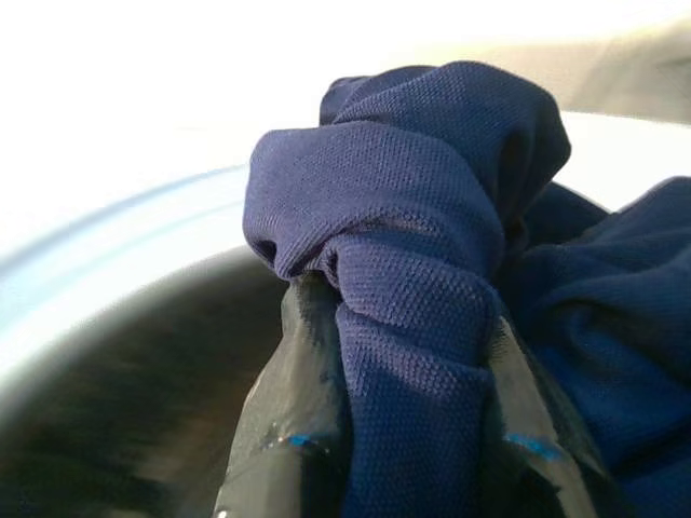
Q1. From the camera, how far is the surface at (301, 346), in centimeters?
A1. 6.7 centimeters.

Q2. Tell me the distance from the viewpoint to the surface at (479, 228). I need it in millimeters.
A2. 74 millimeters.

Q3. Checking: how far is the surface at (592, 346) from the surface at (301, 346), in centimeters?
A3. 5.5 centimeters.

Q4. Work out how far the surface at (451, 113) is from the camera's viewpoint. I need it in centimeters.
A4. 8.4 centimeters.

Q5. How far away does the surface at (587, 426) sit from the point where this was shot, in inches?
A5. 3.1 inches.

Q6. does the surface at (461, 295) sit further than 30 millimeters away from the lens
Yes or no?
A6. Yes.

